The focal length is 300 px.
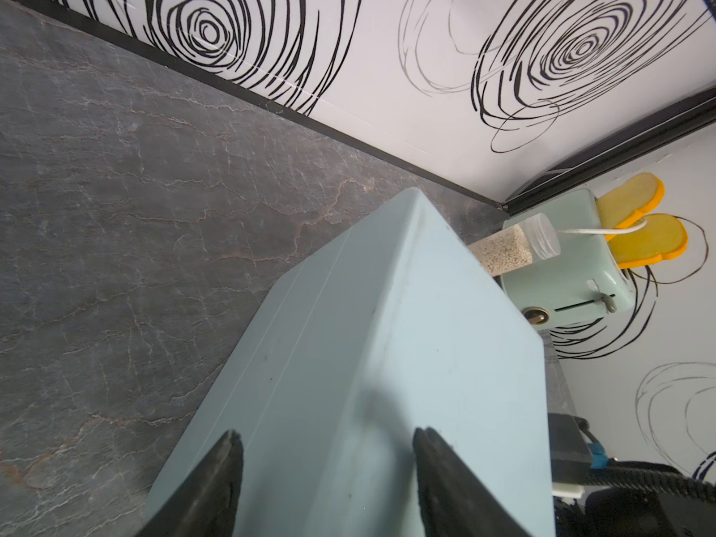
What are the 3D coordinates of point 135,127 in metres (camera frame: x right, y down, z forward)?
(-0.183, -0.108, 0.230)

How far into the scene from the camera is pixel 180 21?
279 millimetres

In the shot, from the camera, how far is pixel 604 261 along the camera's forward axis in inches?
18.94

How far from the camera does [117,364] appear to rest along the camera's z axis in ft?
0.581

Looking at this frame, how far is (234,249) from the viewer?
0.256 metres

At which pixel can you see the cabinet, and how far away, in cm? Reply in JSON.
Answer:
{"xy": [389, 349], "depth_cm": 10.5}

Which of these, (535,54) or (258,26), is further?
(535,54)

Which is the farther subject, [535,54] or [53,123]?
[535,54]

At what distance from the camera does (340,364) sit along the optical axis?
104 mm

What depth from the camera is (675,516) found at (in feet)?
0.685

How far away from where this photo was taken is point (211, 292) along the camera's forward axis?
23.2 centimetres

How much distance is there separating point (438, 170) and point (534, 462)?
21.78 inches

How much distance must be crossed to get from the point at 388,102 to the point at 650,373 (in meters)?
0.691

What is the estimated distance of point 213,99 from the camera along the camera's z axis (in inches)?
11.45

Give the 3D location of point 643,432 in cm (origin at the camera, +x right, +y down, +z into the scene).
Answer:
(54.6, 29.8, 63.7)

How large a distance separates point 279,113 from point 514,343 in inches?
13.07

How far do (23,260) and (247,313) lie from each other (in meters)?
0.143

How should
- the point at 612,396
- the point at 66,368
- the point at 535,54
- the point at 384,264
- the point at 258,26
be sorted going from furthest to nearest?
the point at 612,396 > the point at 535,54 > the point at 258,26 > the point at 66,368 > the point at 384,264
